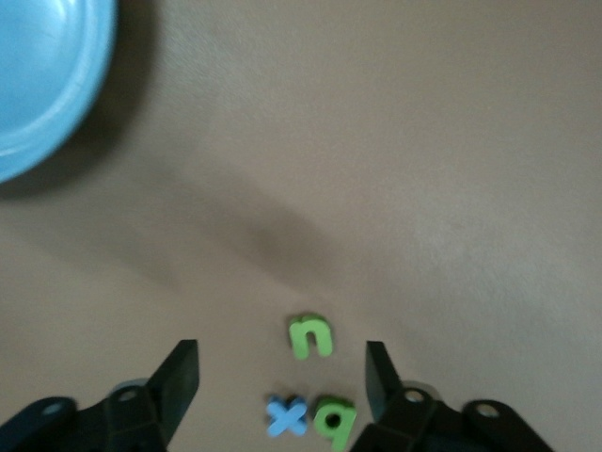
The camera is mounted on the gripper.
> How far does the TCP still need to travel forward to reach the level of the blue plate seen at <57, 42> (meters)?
0.035 meters along the approach axis.
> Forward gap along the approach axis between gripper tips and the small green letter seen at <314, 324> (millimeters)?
52 millimeters.
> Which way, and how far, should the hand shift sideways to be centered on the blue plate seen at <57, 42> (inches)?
About 4.6 inches to the left.
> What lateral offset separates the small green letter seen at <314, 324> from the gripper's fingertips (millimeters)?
About 17 millimeters to the right.
